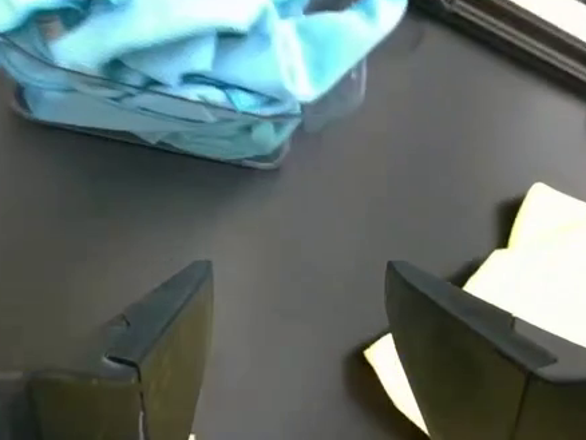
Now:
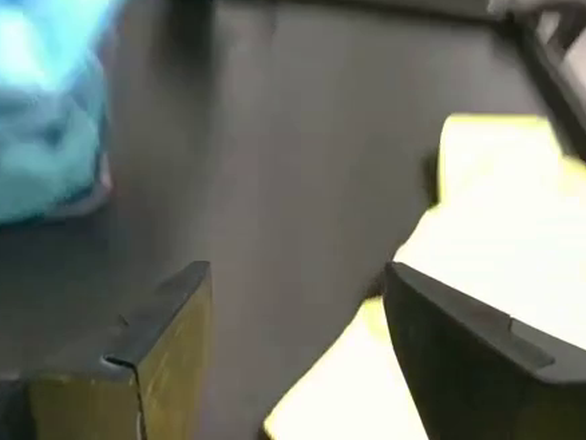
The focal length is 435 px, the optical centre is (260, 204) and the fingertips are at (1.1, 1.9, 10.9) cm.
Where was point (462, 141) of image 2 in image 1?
[541, 208]
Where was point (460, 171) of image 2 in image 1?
[531, 230]
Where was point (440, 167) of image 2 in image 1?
[517, 221]
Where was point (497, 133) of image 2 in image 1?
[570, 213]
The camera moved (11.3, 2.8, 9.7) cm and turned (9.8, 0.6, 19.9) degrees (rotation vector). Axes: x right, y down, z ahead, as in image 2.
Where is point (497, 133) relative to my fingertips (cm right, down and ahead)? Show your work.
Match in image 1: (570, 213)
Lens distortion: small
Corrected for the turn = (570, 213) rotated by (-9.8, -0.6, -19.9) degrees = (560, 181)
Shift in x = 560 - 497 = 63 px
Pixels from centre = 560 - 260 = 300 px
Depth = (focal length * move right - pixels from centre * move ahead) / shift = (435 * 11.3 - 300 * 9.7) / 63 = (4915.5 - 2910) / 63 = 2005.5 / 63 = 31.8 cm
Right of the camera ~ 17.4 cm
Down from the camera ~ -5.3 cm
Offset = (right, down, depth) - fingertips = (17.4, -5.3, 31.8) - (1.1, 1.9, 10.9) = (16.3, -7.2, 20.9) cm
Between the fingers? no
